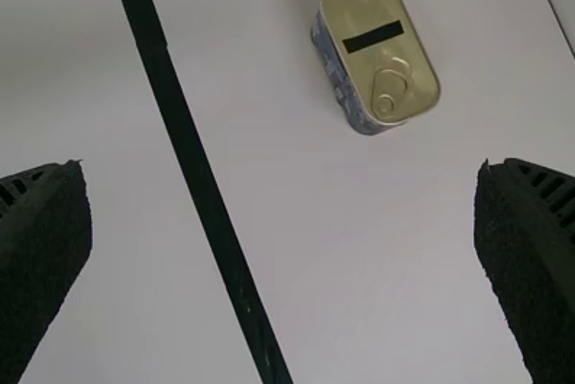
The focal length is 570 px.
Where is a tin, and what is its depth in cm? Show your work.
Location: (377, 51)
Opposite edges: (326, 73), (416, 32)
Apparent size = sqrt((416 - 326)^2 + (73 - 32)^2) = 99 px
Actual size: about 6.6 cm
Depth = focal length * actual size / apparent size = 570 * 6.6 / 99 = 38.0 cm
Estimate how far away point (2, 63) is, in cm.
36.1
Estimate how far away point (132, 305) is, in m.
0.348
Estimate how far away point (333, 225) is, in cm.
38.6
